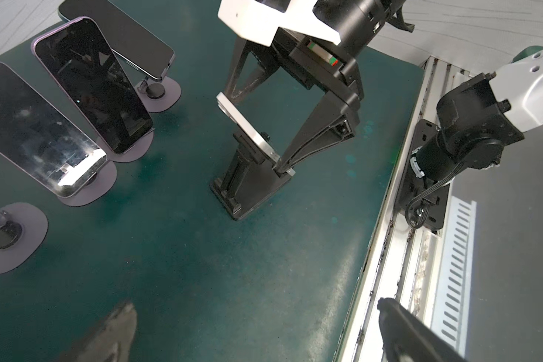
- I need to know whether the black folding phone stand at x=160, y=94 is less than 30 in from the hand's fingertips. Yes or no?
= yes
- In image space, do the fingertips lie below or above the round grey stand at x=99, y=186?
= below
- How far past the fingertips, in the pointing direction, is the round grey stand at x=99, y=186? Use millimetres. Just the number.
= 254
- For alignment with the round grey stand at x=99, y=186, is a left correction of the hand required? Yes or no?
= yes
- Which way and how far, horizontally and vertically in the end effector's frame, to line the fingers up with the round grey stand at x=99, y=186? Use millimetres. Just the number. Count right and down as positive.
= [-222, 90]
